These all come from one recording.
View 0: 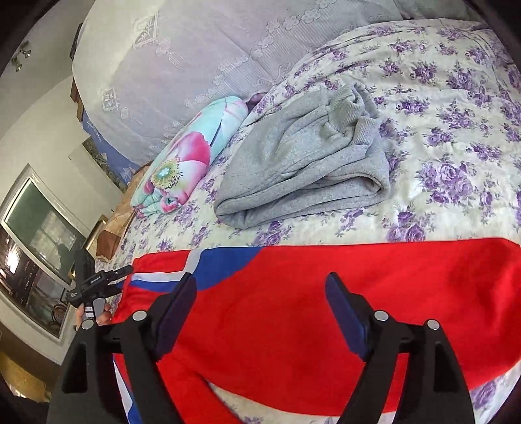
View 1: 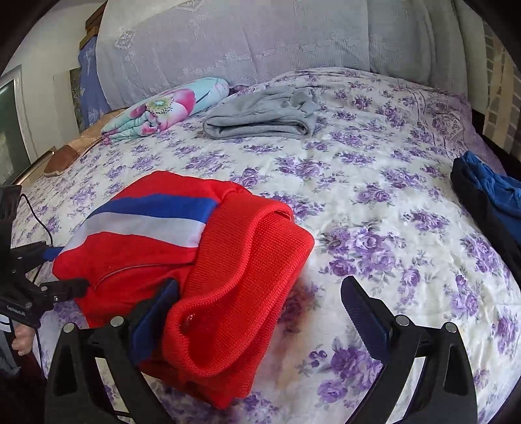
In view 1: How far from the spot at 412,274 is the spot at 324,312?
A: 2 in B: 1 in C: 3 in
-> C
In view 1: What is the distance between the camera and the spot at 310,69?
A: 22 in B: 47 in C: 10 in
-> A
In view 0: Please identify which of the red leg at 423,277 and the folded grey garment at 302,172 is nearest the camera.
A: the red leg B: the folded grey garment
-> A
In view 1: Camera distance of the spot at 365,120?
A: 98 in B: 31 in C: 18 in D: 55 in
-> C
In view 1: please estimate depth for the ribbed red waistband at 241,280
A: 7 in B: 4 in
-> B
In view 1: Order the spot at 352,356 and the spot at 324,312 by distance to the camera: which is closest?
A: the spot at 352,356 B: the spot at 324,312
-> A
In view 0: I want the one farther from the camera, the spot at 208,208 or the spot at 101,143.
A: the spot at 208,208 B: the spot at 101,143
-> B
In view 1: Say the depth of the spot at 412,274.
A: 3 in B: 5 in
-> B
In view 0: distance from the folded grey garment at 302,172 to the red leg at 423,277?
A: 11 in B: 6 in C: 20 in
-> B
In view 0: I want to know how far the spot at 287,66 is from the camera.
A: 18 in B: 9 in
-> A
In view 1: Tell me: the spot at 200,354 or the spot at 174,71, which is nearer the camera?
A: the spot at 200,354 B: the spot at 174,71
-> A
